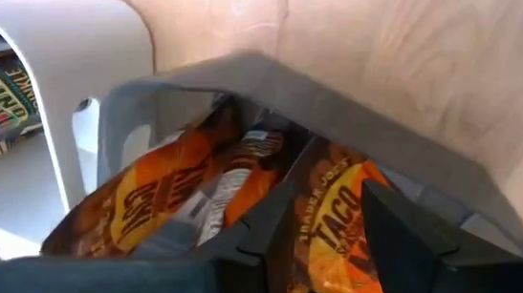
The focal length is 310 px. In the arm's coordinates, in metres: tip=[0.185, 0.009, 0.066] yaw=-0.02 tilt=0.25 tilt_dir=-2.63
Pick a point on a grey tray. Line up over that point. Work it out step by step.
Grey tray: at (304, 103)
Spot straight below the gripper: (344, 114)
Offset right in the picture ≈ -0.016 m
Offset up in the picture ≈ 0.019 m
Picture right, in the arm's axes = (cos(yaw), sin(yaw)) = (cos(-0.02), sin(-0.02)) = (1.000, -0.020)
Picture up, in the arm's axes = (-sin(yaw), cos(yaw)) = (0.020, 1.000)
Move = offset right × picture right + offset up × picture up = -0.016 × (1.000, -0.020) + 0.019 × (0.020, 1.000) = (-0.016, 0.019) m
Goal = tip + move = (0.185, 0.009) + (-0.016, 0.019) = (0.169, 0.028) m
Distance to move = √((-0.016)² + 0.019²) = 0.025 m
Lined up to begin with (within 0.02 m)? 0.025 ≥ 0.02, so no
